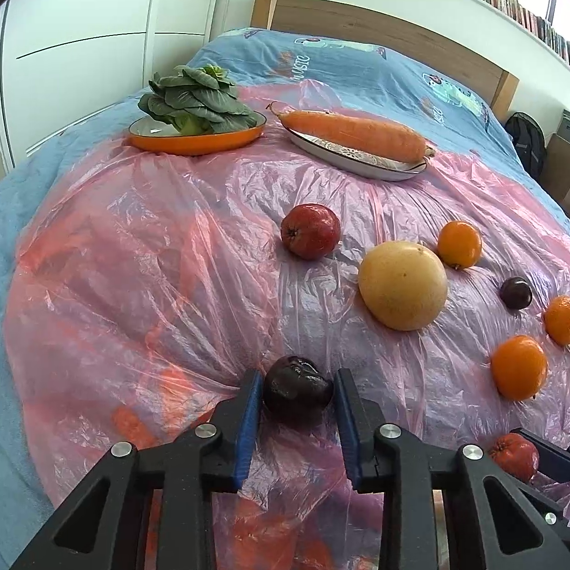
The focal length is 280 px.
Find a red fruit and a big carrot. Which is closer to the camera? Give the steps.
Red fruit: pixel (310, 229), depth ~ 15.5 cm
Big carrot: pixel (384, 138), depth ~ 27.7 cm
Depths: 15.5 < 27.7
Closer: red fruit
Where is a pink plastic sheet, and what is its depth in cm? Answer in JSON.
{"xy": [156, 282], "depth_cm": 12.3}
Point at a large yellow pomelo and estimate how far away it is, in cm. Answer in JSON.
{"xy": [402, 279], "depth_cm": 13.3}
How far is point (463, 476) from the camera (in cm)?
5.4
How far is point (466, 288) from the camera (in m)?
0.179
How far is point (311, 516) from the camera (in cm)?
8.1
